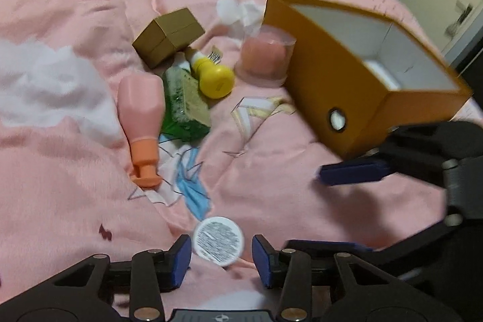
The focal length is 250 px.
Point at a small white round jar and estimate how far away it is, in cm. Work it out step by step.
Position in the image: (219, 240)
Endpoints: (195, 229), (242, 251)
Span in the image = √((242 − 195)² + (251 − 229)²) = 52 px
Actual span ≈ 3.9 cm
Distance = focal length × actual span / span in the image = 250 × 3.9 / 52 = 18.8 cm
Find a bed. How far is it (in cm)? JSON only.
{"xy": [36, 176], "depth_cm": 11.3}
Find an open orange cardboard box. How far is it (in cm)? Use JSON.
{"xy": [348, 92], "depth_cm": 20.4}
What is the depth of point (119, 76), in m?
0.231
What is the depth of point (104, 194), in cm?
15.1
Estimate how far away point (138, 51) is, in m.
0.258
